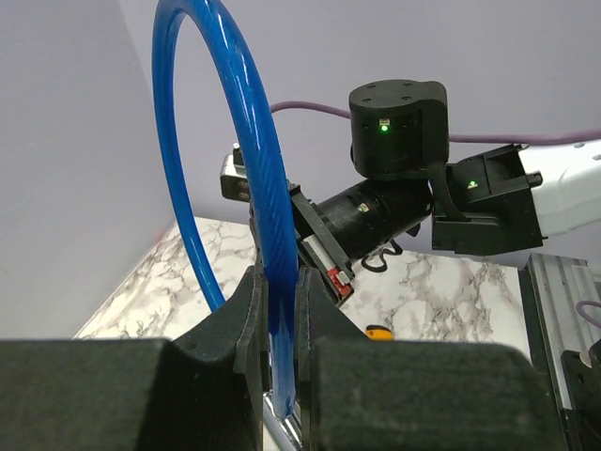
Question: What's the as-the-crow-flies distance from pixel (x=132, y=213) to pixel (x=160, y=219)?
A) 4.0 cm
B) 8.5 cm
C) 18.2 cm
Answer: B

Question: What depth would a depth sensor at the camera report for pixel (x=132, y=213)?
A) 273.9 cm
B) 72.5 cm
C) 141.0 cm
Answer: B

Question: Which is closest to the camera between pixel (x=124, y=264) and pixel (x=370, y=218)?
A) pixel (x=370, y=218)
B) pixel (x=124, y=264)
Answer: A

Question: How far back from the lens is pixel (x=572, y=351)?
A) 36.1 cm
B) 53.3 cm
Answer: B

